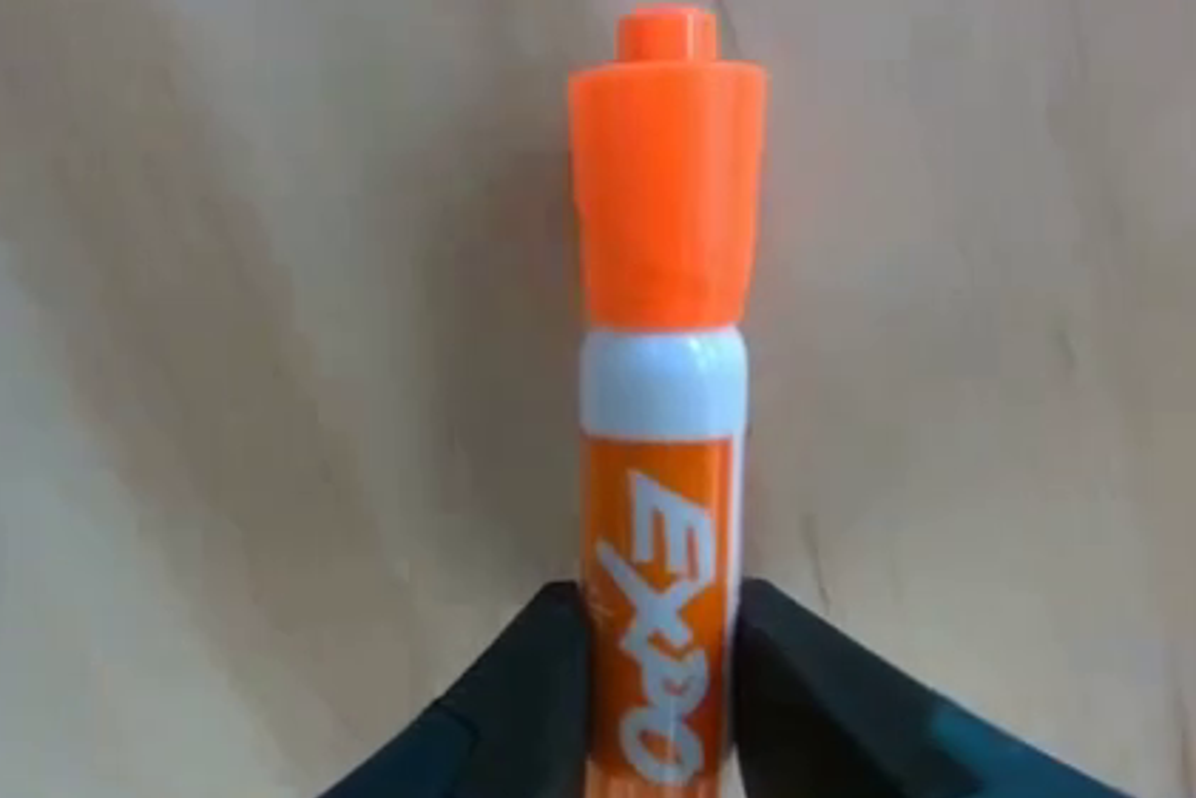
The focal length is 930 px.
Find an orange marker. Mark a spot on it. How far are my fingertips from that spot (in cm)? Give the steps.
Where the fingertips would meet: pixel (674, 630), depth ≈ 10.9 cm
Orange marker: pixel (666, 421), depth ≈ 8.8 cm
Ahead = object depth - fingertip depth = 8.8 - 10.9 = -2.1 cm
Right of the fingertips ≈ -0.3 cm
Down from the fingertips ≈ -2.3 cm
Distance = √(ahead² + right² + down²) = √((-2.1)² + (-0.3)² + (-2.3)²) = 3.1 cm
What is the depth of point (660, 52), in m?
0.085
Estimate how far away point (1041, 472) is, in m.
0.117
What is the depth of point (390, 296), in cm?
11.2
